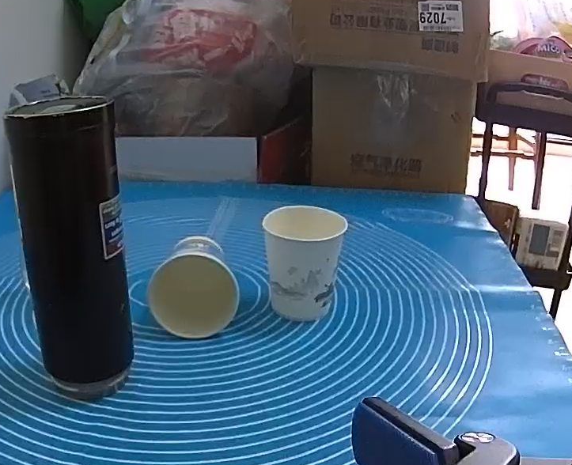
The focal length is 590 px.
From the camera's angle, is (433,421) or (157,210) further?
(157,210)

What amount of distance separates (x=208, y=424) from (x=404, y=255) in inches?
12.76

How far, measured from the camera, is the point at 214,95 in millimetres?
850

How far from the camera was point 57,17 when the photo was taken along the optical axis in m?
0.94

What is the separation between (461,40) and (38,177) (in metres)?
0.57

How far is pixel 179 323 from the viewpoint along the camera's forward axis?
1.459 ft

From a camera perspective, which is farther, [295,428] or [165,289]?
[165,289]

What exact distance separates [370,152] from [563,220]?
33.9cm

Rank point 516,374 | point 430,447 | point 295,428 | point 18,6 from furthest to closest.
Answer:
1. point 18,6
2. point 516,374
3. point 295,428
4. point 430,447

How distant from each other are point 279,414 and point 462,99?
1.948ft

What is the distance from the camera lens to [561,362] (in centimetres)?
42.4

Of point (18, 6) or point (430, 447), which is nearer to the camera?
point (430, 447)

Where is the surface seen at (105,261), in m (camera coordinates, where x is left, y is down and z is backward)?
(0.108, 0.017, -0.343)

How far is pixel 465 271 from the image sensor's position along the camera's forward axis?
1.890ft

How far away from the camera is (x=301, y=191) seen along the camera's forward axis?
2.633ft

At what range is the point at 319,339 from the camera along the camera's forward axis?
17.89 inches

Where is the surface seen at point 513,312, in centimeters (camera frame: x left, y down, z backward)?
(-20.6, 6.8, -50.0)

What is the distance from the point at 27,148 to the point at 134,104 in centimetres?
58.1

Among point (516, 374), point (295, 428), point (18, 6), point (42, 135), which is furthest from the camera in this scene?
point (18, 6)

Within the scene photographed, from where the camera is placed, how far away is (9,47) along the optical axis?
794mm

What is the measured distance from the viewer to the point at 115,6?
938 mm

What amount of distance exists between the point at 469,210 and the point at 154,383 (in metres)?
0.51

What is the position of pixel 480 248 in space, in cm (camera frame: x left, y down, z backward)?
(-21.7, 1.6, -63.3)
